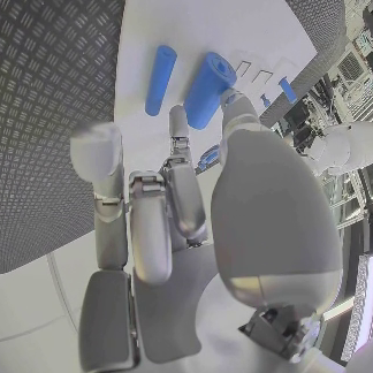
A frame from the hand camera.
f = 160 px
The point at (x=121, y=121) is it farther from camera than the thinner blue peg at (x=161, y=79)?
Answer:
Yes
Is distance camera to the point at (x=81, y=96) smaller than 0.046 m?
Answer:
No
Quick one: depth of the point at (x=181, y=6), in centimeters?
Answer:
Approx. 6.9 cm
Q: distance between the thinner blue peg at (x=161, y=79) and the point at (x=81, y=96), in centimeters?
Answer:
Approx. 6.1 cm
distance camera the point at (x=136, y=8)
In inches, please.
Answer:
Approx. 2.4 in
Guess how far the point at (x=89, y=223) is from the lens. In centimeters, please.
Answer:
Approx. 33.9 cm
